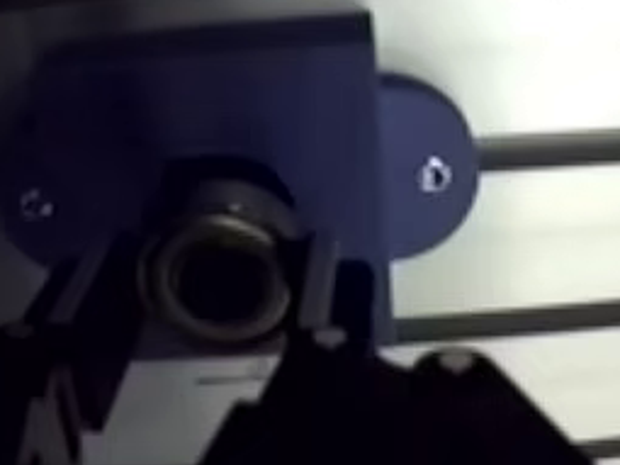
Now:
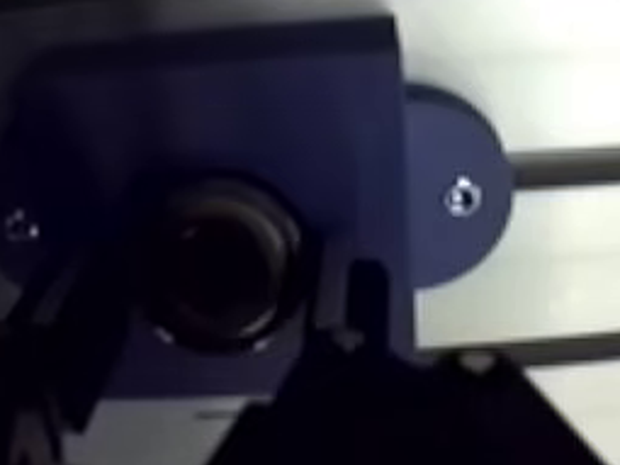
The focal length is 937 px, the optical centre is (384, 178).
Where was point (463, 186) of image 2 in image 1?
[434, 166]
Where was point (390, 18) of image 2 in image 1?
[365, 14]
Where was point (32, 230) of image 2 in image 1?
[45, 208]
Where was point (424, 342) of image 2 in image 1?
[398, 312]
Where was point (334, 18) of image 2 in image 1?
[312, 15]
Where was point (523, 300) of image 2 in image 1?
[488, 273]
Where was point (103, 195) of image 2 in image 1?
[111, 175]
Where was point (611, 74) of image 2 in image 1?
[570, 66]
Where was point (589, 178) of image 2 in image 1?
[552, 161]
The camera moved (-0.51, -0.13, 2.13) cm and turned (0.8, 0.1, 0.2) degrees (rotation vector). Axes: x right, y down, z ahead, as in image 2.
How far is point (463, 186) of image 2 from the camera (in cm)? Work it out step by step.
In image 1: (434, 166)
Lens distortion: small
Without the rotation = (434, 166) rotated by (-0.8, -0.1, -0.2) degrees = (432, 179)
Parallax in x = 432 − 463 = -31 px
Pixels from centre = 432 − 384 = 48 px
Depth = (focal length × move right − pixels from centre × move ahead) ÷ parallax = (937 × (-0.51) − 48 × 2.13) ÷ (-31) = (-477.87 − 102.24) ÷ (-31) = -580.11 ÷ (-31) = 18.7 cm
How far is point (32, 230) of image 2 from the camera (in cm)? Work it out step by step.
In image 1: (45, 208)
Lens distortion: too large to triangulate
Depth by eye ≈ 19.5 cm
